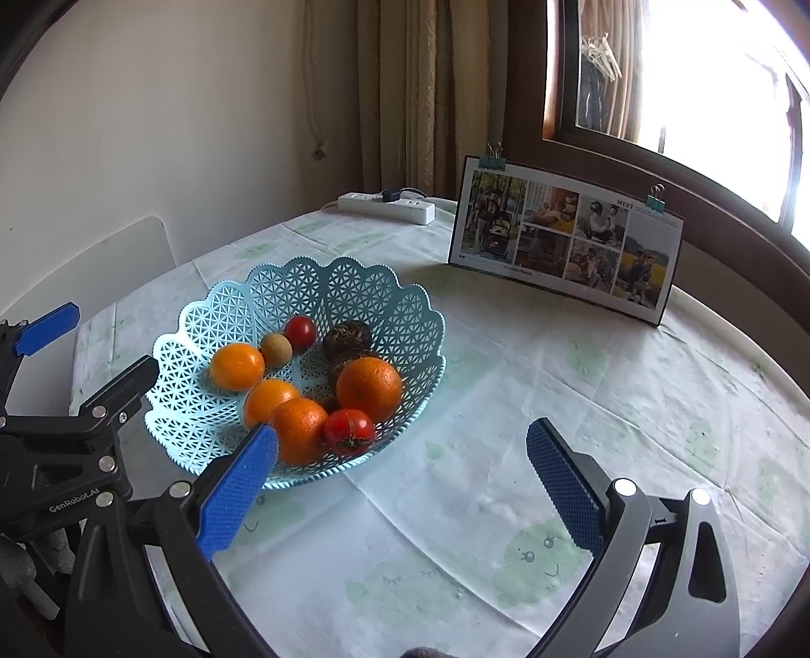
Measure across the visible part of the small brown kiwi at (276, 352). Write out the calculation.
Physical span ≈ 2.8 cm
Edge pixels: (269, 333), (282, 367)
Apparent span = √((282 − 269)² + (367 − 333)²) = 36 px
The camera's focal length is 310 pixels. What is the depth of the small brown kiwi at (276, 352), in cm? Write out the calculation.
Depth = focal length × physical span ÷ apparent span = 310 × 2.8 ÷ 36 = 24.1 cm
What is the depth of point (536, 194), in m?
0.318
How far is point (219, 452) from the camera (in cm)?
16.0
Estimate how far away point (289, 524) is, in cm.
14.8
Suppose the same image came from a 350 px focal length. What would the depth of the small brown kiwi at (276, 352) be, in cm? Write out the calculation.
Depth = focal length × physical span ÷ apparent span = 350 × 2.8 ÷ 36 = 27.2 cm
